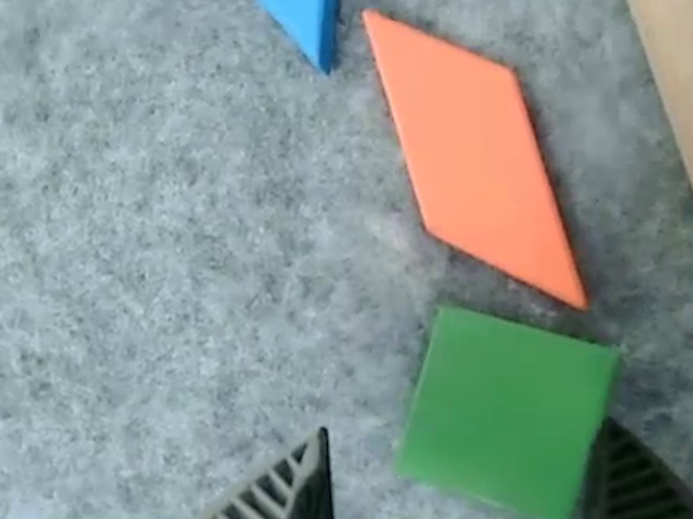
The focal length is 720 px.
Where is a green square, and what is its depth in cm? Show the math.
Pixel: (507, 416)
Opposite edges: (490, 503), (536, 328)
Size in pixels = √((536 - 490)² + (503 - 328)²) = 181 px
Actual size ≈ 3.5 cm
Distance = focal length · actual size / size in pixels = 720 · 3.5 / 181 = 13.9 cm
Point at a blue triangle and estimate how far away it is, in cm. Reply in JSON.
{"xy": [298, 3], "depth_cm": 15.1}
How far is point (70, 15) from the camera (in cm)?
17.6
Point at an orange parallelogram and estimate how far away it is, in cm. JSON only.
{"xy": [477, 153], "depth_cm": 14.0}
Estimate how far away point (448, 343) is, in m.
0.141
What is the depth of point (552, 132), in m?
0.146
